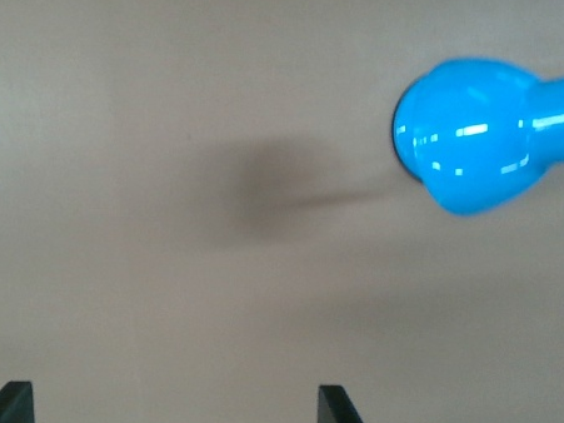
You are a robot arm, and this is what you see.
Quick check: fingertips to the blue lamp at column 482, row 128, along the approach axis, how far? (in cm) I'd say 17.8 centimeters.
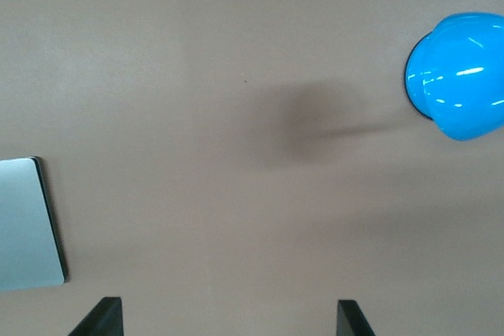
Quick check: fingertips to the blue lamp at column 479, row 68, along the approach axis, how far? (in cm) I'd say 16.3 centimeters.
